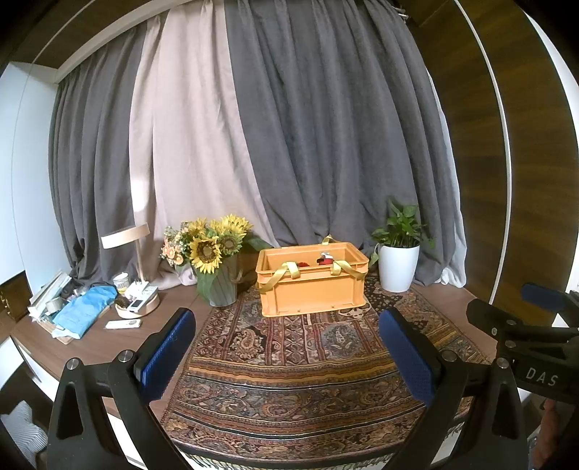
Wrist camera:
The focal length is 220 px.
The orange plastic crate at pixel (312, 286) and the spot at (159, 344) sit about 51 cm from each other.
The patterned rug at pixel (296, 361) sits 42 cm from the camera.
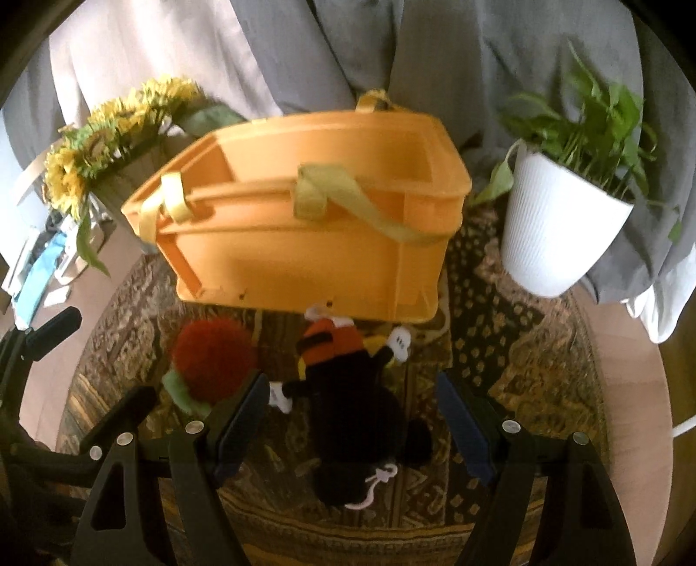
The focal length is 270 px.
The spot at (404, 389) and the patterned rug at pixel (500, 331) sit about 12 cm from each other.
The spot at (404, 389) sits 21 cm from the camera.
